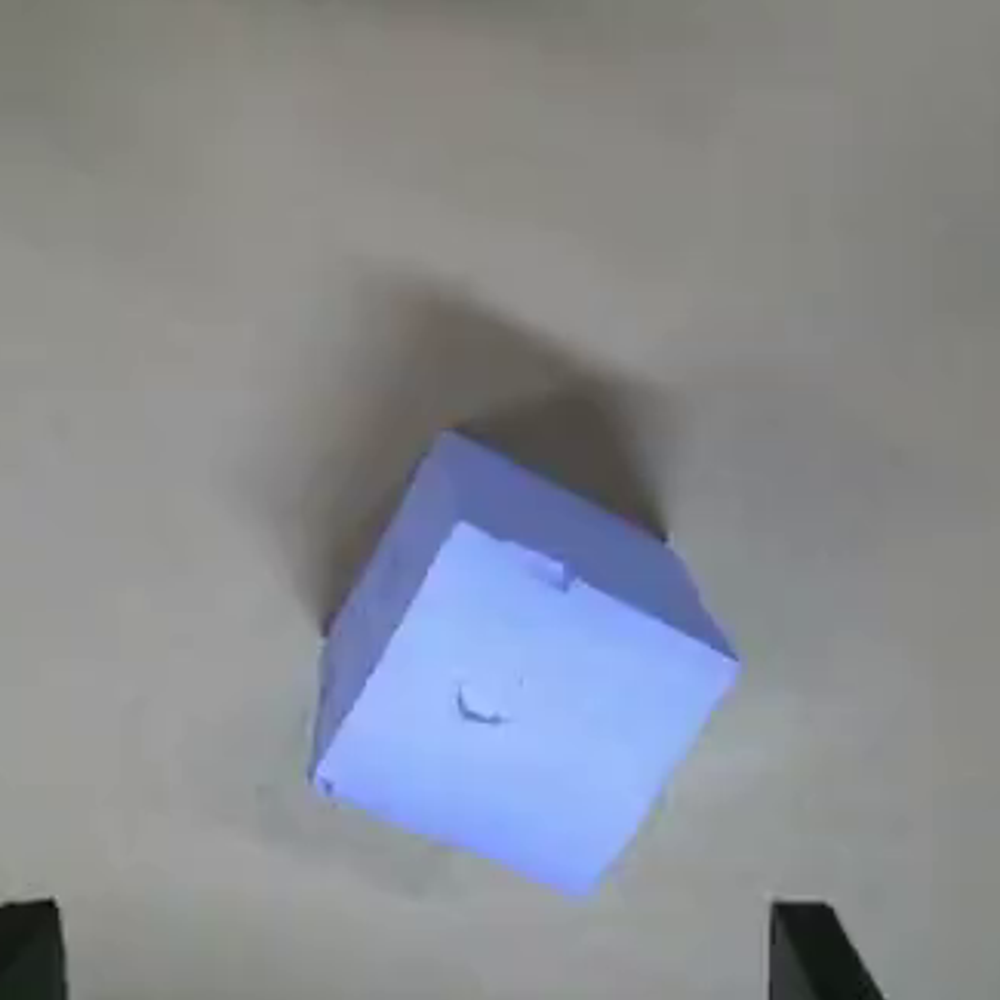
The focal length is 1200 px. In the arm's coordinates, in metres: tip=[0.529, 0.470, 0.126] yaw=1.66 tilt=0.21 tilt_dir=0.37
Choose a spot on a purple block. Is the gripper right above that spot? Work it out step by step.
Purple block: pixel (527, 656)
Where the gripper would land: (426, 689)
Error right in the image ≈ 0.018 m
Error up in the image ≈ 0.006 m
Image right, in the arm's axes = (cos(yaw), sin(yaw)) = (cos(1.66), sin(1.66)) = (-0.089, 0.996)
Image up, in the arm's axes = (-sin(yaw), cos(yaw)) = (-0.996, -0.089)
Move = error right · image right + error up · image up = 0.018 · (-0.089, 0.996) + 0.006 · (-0.996, -0.089) = (-0.008, 0.017) m
Goal = tip + move = (0.529, 0.470) + (-0.008, 0.017) = (0.521, 0.487) m
Distance to move = √((-0.008)² + 0.017²) = 0.019 m
Lined up (within 0.02 m)? 0.019 < 0.02, so yes
